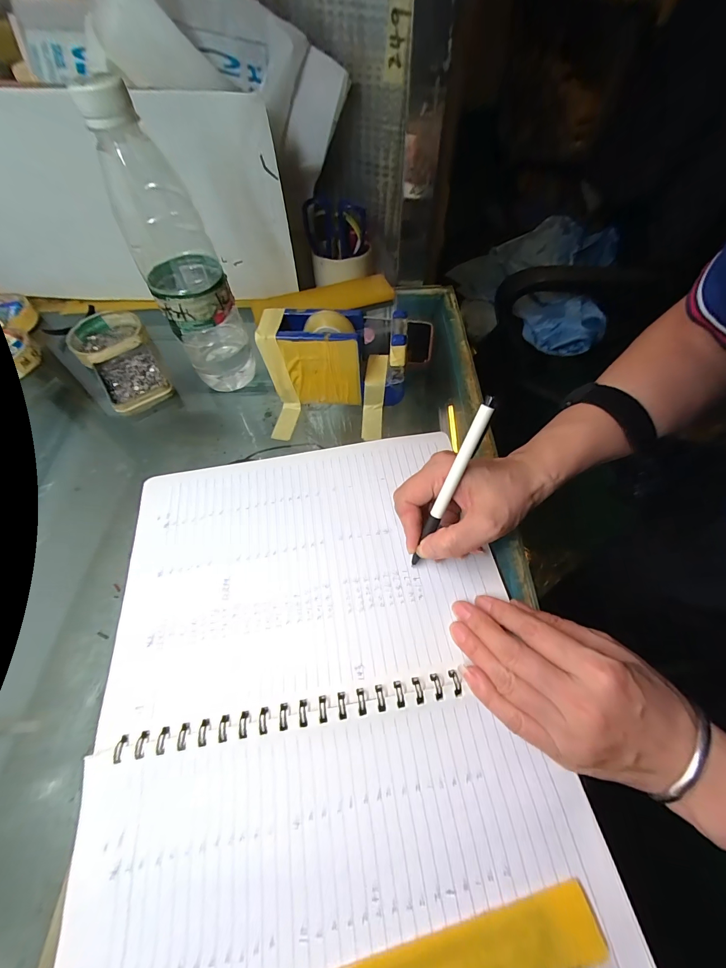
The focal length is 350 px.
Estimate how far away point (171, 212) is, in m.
0.277
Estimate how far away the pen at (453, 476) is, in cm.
24.4
